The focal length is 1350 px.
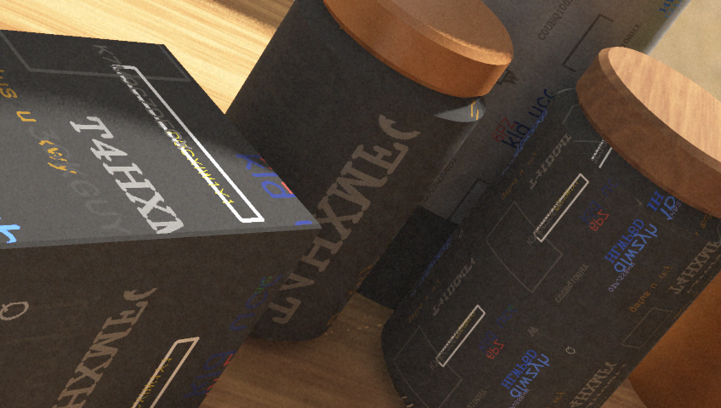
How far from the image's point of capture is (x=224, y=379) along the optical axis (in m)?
0.379

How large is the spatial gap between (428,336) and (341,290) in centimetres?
3.2

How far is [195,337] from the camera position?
12.92 inches

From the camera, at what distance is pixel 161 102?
13.12 inches

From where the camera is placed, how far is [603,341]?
0.388 metres

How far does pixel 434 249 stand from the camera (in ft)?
1.477

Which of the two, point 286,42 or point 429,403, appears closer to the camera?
point 286,42

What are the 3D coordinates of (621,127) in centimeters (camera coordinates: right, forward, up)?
(7.1, 36.9, 2.1)

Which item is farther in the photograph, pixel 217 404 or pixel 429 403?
pixel 429 403

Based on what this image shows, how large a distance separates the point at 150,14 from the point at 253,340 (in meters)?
0.190

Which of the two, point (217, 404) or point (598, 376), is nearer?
point (217, 404)

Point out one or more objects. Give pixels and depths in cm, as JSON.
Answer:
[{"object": "jar", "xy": [362, 129], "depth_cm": 36.1}]

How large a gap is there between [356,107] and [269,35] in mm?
243

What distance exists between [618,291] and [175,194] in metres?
0.140

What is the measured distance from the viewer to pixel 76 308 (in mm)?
285

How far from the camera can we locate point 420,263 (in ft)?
1.485

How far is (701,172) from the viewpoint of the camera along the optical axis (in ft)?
1.192

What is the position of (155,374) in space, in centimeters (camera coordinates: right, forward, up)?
(-5.0, 32.8, -4.1)
